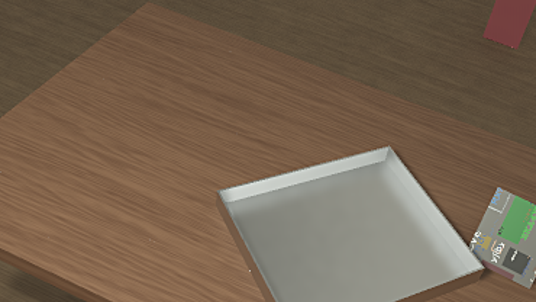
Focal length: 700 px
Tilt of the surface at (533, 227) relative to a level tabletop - 48°
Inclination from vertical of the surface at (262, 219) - 90°
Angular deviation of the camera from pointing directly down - 47°
